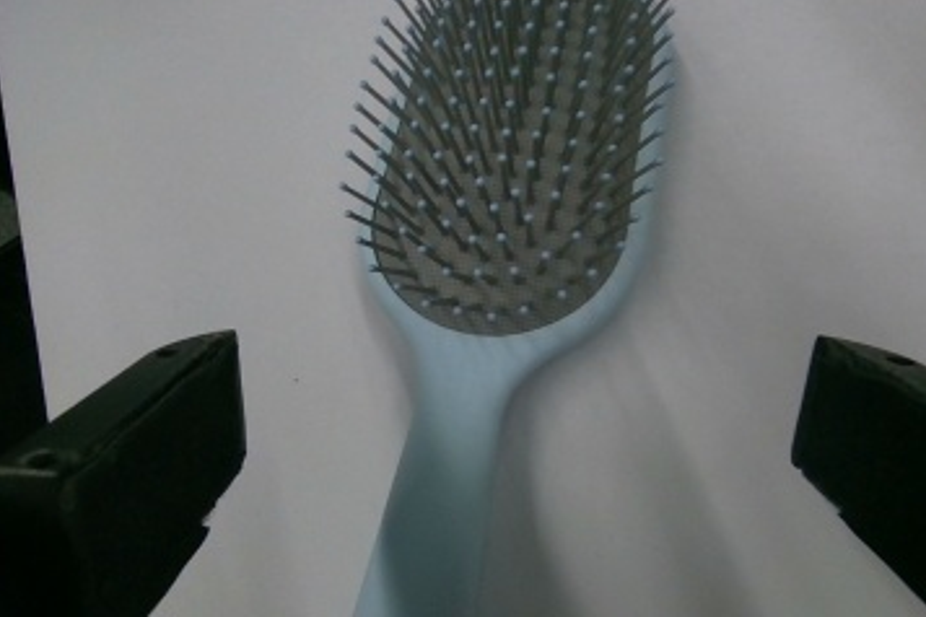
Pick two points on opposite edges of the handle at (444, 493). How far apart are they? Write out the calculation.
Physical span ≈ 2.1 cm
Edges: (393, 485), (488, 501)
Apparent span = √((488 − 393)² + (501 − 485)²) = 96 px
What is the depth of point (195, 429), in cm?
7.3
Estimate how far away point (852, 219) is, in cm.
13.9
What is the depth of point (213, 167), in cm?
17.5
